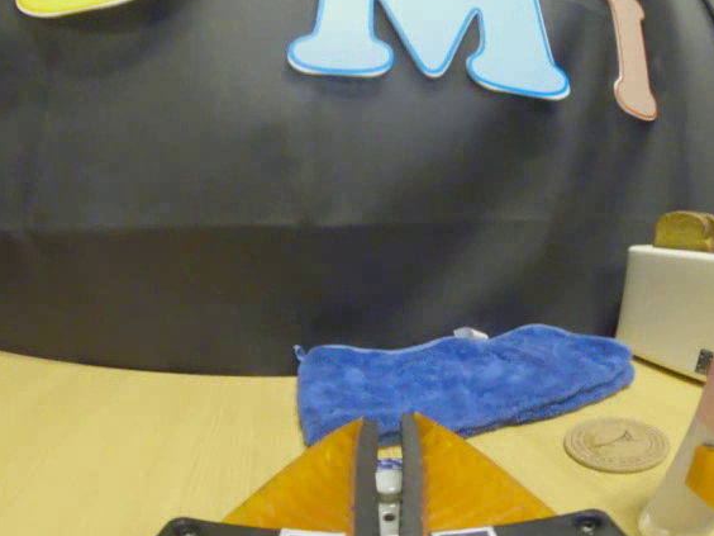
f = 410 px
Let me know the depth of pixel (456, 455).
approximately 11.4 centimetres
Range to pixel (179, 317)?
approximately 42.0 centimetres
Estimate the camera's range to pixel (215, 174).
approximately 40.2 centimetres
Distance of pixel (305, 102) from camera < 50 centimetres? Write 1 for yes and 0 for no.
1
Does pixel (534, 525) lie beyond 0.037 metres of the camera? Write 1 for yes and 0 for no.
1
